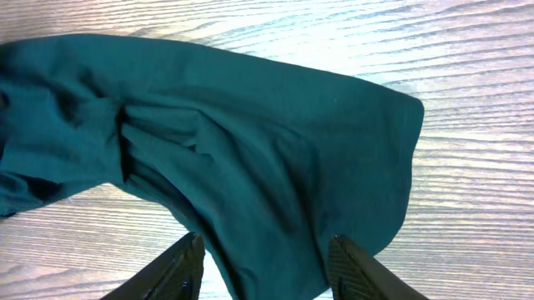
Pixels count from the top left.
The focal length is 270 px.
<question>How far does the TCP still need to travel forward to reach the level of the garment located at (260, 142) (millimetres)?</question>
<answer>Roughly 175 mm ahead of the tips.</answer>
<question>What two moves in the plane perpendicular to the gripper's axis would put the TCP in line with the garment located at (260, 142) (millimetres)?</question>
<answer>You'd move 5 mm left and 35 mm down.</answer>
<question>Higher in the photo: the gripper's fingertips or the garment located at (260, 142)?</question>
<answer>In the photo, the garment located at (260, 142) appears higher than the gripper's fingertips.</answer>
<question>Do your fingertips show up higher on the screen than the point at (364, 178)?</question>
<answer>No.</answer>
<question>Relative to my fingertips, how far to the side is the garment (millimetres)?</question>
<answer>About 5 mm left, I think.</answer>
